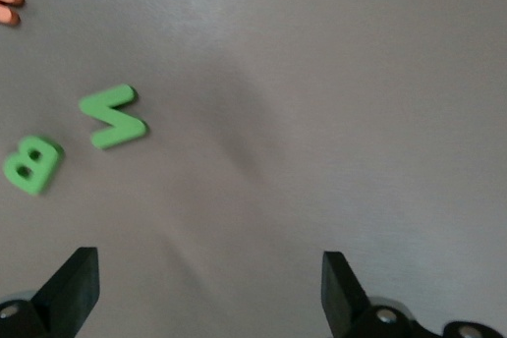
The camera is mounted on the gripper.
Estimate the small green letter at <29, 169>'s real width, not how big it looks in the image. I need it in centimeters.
Best guess: 2.4 cm.
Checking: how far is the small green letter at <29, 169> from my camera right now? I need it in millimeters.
226 mm or so.
